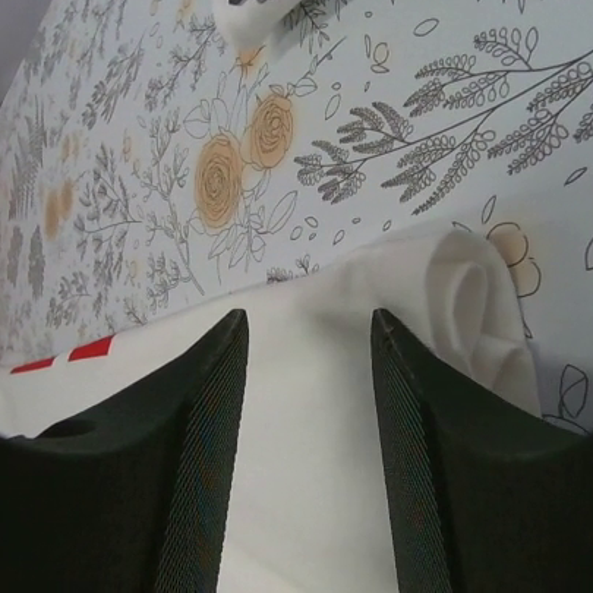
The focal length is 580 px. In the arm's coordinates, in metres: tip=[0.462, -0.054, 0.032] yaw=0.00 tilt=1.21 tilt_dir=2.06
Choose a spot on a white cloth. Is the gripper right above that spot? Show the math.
White cloth: pixel (308, 527)
Spot straight below the gripper: (343, 321)
Error right in the picture ≈ -0.023 m
Error up in the picture ≈ -0.062 m
Picture right, in the arm's axes = (cos(yaw), sin(yaw)) = (cos(0.00), sin(0.00)) = (1.000, 0.000)
Picture up, in the arm's axes = (-sin(yaw), cos(yaw)) = (0.000, 1.000)
Move = error right × picture right + error up × picture up = -0.023 × (1.000, 0.000) + (-0.062) × (0.000, 1.000) = (-0.023, -0.062) m
Target = tip + move = (0.462, -0.054) + (-0.023, -0.062) = (0.439, -0.116) m
Length of the move = √((-0.023)² + (-0.062)²) = 0.066 m
Lined up (within 0.02 m)? 0.066 ≥ 0.02, so no
